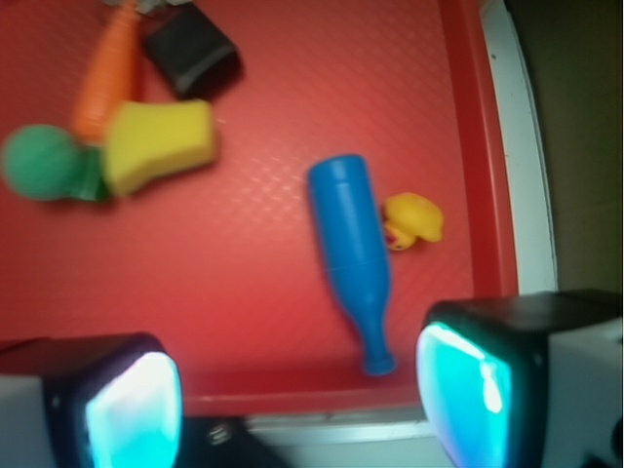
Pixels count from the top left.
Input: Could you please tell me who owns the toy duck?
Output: The photo can't tell me that.
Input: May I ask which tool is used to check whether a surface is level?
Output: A spirit level.
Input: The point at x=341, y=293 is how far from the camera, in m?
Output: approximately 0.172 m
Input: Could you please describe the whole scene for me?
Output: A red tray with a textured bottom holds several small objects, including a blue bottle-shaped item, a small yellow duck, a yellow block, a dark block, an orange tapered object and a green item with a rounded end. Two dark gripper fingers with glowing blue-green pads reach in from the bottom corners. The objects on the left look a little blurry.
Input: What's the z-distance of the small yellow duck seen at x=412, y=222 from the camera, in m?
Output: approximately 0.179 m
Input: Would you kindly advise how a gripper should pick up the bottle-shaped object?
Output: Close the fingers gently across the sides of its wide body, rather than gripping it lengthwise.
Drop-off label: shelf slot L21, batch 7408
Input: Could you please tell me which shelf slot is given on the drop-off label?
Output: L21
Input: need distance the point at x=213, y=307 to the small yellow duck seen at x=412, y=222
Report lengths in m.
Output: approximately 0.125 m
